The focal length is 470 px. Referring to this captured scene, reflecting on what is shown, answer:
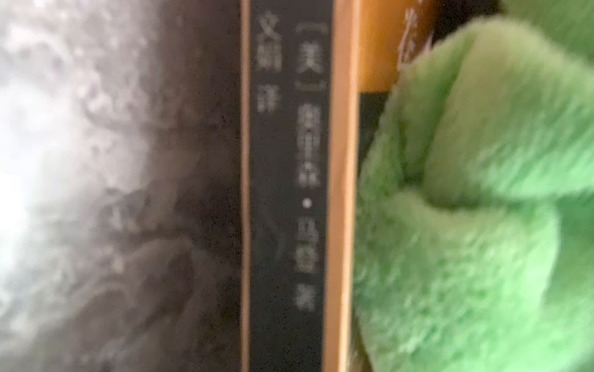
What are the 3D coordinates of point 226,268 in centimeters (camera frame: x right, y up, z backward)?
(-1.4, -1.5, -9.3)

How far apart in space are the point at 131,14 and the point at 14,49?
16 millimetres

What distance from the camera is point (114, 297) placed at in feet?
0.222

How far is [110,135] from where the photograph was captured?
0.196 feet

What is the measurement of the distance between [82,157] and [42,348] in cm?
2.2

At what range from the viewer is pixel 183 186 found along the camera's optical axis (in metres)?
0.075

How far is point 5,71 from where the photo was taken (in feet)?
0.151

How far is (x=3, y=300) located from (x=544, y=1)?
4.19 inches

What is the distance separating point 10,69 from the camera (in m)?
0.046

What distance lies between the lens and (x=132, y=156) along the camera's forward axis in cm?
6.4

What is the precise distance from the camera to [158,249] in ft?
0.240

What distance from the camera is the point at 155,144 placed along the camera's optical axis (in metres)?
0.067

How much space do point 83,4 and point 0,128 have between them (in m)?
0.016

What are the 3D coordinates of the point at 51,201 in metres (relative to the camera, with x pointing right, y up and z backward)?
(-0.029, -0.001, -0.055)

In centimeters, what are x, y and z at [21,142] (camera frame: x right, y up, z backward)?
(-2.9, 0.5, -4.9)

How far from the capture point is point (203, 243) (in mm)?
84
